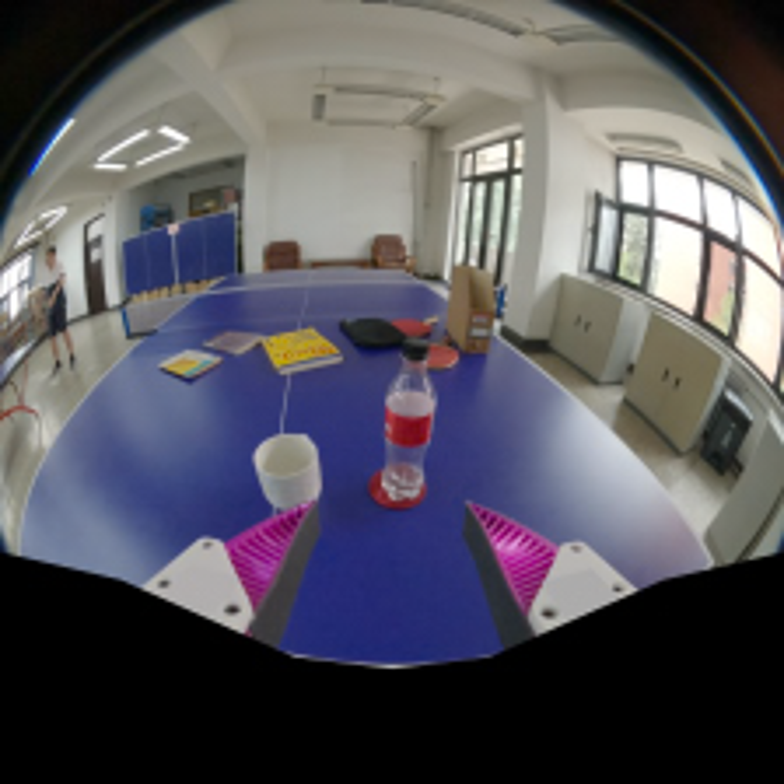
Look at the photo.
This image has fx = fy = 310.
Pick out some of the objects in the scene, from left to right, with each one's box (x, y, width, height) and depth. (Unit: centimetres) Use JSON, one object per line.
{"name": "small colorful book", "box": [158, 350, 62, 28], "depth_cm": 77.6}
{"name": "small colorful book", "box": [203, 332, 59, 22], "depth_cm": 94.6}
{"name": "white cup", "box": [252, 434, 70, 77], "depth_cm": 42.7}
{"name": "yellow book", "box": [259, 329, 84, 45], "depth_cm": 89.0}
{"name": "brown leather armchair", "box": [266, 242, 35, 31], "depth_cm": 520.5}
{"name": "black pouch", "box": [340, 318, 66, 28], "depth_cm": 102.8}
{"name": "red round coaster", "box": [368, 469, 59, 42], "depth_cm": 45.3}
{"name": "brown leather armchair", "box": [371, 234, 42, 39], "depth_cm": 574.8}
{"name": "clear plastic bottle", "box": [382, 340, 56, 160], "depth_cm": 35.5}
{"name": "red table tennis paddle", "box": [392, 315, 46, 21], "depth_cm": 109.6}
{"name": "red table tennis paddle", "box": [427, 343, 31, 28], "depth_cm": 91.4}
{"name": "cardboard box", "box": [448, 266, 49, 88], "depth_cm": 90.9}
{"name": "beige metal cabinet", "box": [550, 273, 94, 109], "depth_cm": 252.1}

